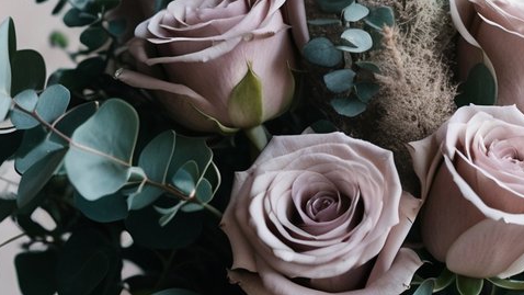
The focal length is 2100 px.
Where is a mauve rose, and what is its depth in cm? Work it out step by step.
Location: (320, 227)
Endpoints: (225, 229), (413, 218)
Size in the image = sqrt((413 - 225)^2 + (229 - 218)^2) = 188 px
Physical size ≈ 7.2 cm
Depth = focal length * physical size / size in the image = 2100 * 7.2 / 188 = 80.4 cm
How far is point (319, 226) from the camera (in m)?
0.789
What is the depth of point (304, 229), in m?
0.797
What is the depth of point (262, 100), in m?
0.825
